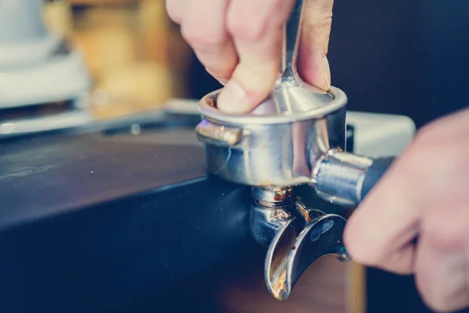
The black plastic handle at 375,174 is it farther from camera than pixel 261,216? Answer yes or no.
No.
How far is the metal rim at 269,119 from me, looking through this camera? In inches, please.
Approx. 13.7 in.
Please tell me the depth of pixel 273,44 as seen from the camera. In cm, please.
Approx. 34.8 cm.
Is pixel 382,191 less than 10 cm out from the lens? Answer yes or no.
No.
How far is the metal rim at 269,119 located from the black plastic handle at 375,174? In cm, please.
Approx. 5.6 cm.
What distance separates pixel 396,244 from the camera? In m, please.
Approx. 0.316 m.
